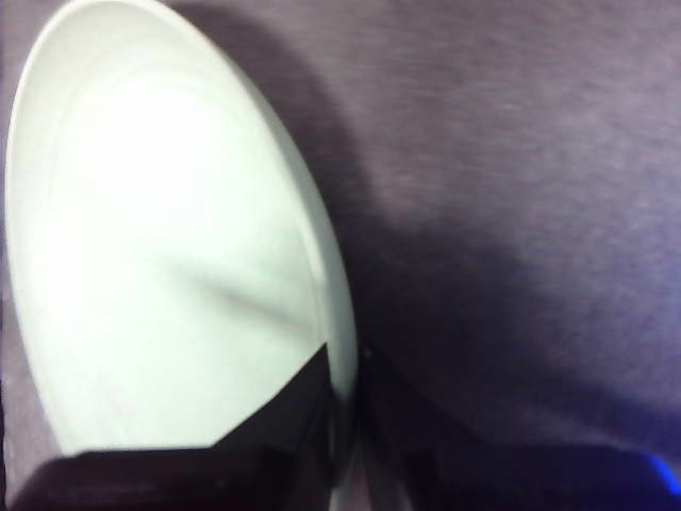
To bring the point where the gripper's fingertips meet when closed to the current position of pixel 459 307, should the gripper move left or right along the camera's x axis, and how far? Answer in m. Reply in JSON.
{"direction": "right", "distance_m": 0.029}

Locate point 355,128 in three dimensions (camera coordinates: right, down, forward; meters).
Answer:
(0.002, -0.037, 0.140)

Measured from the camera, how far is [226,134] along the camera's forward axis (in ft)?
0.516

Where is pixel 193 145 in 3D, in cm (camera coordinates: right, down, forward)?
(-5.4, -3.8, 16.7)

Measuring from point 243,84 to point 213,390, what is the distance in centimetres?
10.9

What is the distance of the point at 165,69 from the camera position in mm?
166

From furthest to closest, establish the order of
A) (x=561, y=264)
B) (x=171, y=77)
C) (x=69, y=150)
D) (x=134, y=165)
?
1. (x=69, y=150)
2. (x=134, y=165)
3. (x=171, y=77)
4. (x=561, y=264)

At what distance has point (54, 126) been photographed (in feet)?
0.675

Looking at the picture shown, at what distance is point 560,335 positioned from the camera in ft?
0.377

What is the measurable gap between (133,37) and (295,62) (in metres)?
0.062

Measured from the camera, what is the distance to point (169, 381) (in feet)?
0.643

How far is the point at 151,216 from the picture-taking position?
0.616 ft

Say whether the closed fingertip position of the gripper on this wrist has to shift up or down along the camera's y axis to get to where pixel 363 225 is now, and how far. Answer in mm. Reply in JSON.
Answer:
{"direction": "up", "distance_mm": 36}

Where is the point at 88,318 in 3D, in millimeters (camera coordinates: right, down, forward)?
(-121, 29, 226)

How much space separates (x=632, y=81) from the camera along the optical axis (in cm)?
10.0

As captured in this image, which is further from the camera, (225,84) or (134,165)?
(134,165)

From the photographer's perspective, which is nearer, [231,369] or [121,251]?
[231,369]

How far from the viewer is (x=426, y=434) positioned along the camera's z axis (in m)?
0.082

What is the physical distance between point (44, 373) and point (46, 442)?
83 mm

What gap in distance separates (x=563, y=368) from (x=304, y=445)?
6.8 centimetres

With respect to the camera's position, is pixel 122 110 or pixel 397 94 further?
pixel 122 110

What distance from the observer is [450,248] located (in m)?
0.127

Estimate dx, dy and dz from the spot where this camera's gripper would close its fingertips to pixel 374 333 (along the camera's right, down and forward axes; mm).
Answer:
(8, -4, 11)

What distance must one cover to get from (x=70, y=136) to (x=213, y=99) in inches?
3.44

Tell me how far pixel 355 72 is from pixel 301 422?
9.8 centimetres

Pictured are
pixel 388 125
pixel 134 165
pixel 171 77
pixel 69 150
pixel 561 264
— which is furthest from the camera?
pixel 69 150

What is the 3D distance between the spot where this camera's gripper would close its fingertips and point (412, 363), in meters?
0.019
